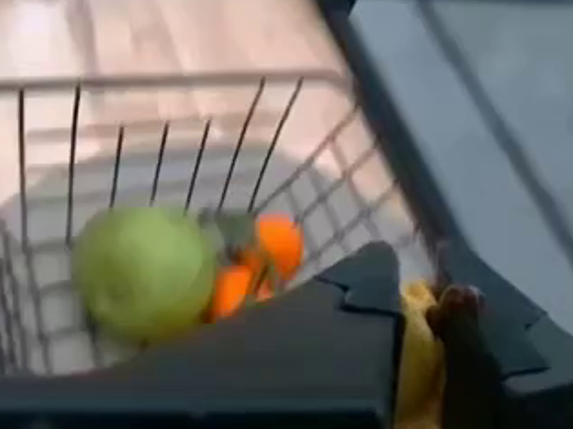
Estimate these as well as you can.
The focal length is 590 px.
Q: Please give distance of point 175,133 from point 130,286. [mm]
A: 173 mm
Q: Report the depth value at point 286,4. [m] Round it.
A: 0.57 m
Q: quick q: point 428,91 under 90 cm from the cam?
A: no
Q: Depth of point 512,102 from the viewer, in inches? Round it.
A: 83 in
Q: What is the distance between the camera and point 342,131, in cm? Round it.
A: 51 cm
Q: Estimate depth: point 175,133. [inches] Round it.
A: 18 in
